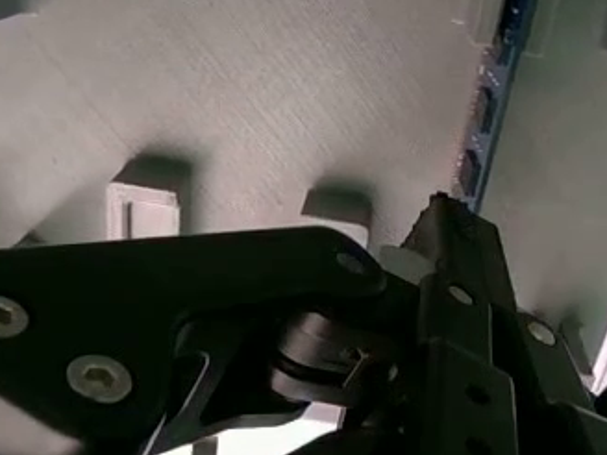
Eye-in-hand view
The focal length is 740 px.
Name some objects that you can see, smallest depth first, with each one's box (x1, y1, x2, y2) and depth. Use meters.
1. gray slotted block: [105, 155, 191, 240], 0.179 m
2. gray slotted block: [300, 185, 374, 248], 0.186 m

